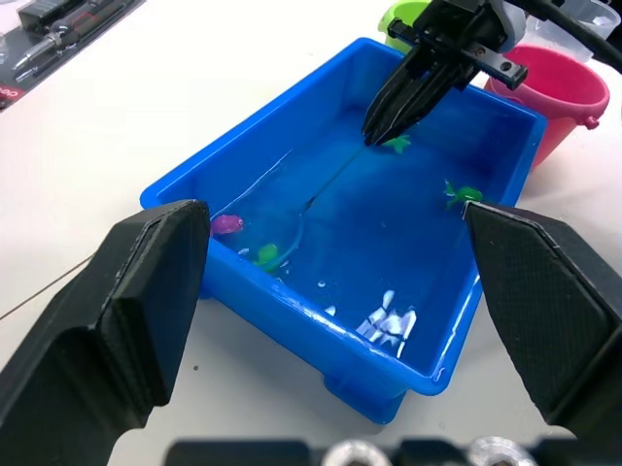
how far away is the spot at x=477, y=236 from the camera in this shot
0.093 m
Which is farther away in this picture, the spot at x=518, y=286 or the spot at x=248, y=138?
the spot at x=248, y=138
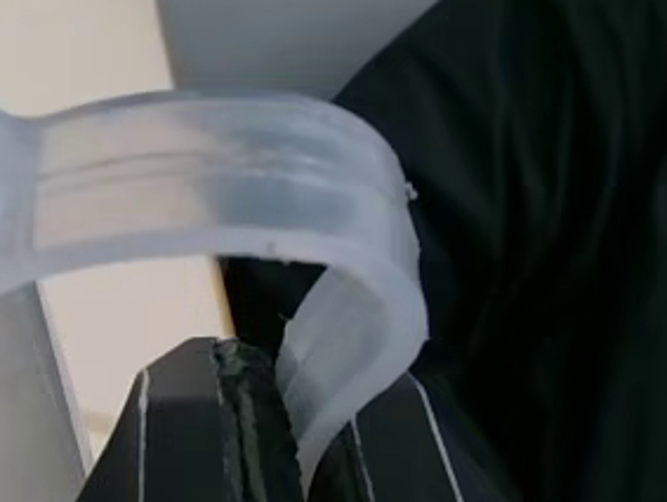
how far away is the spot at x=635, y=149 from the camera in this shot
0.568 m
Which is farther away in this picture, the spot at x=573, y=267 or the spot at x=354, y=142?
the spot at x=573, y=267
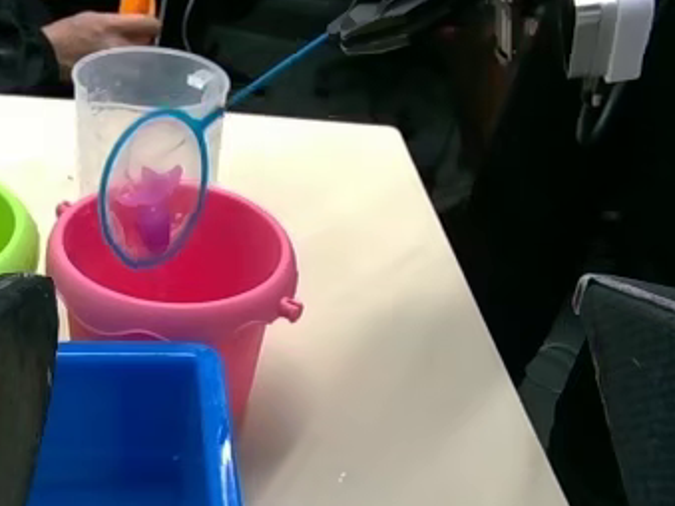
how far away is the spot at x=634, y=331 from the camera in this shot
0.090 m
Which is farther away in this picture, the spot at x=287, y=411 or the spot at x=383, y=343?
the spot at x=383, y=343
